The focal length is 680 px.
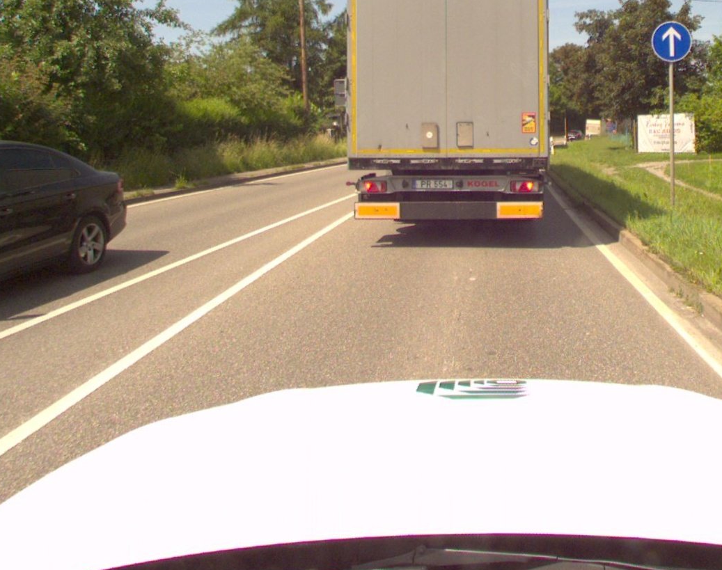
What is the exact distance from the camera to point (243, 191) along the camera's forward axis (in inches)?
677

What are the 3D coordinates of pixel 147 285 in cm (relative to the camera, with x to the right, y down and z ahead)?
(-205, -6, 728)

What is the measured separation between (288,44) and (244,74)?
17313 mm

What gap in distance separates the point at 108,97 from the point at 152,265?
1335 centimetres

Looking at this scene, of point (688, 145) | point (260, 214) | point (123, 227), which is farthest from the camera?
point (688, 145)

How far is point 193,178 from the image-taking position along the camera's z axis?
19.9 meters

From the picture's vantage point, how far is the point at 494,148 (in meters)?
8.12

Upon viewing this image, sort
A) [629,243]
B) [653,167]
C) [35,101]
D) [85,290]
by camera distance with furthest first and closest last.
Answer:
[653,167] > [35,101] > [629,243] > [85,290]

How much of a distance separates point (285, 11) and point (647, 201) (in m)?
33.2

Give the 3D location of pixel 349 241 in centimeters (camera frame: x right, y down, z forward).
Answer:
(-11, -59, 921)

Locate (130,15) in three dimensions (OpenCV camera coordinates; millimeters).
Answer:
(-5825, -6731, 17154)

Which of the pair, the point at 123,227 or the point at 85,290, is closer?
the point at 85,290

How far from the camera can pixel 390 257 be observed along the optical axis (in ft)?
26.7

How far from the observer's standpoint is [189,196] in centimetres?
1607

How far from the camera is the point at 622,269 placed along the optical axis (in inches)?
277

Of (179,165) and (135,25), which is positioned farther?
(179,165)

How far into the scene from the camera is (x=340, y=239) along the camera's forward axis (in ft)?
31.2

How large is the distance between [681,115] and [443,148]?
24.2 m

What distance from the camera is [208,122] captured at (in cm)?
2268

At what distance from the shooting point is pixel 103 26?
1694 cm

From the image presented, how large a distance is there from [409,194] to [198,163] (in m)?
12.8

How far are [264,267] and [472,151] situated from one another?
9.16 ft
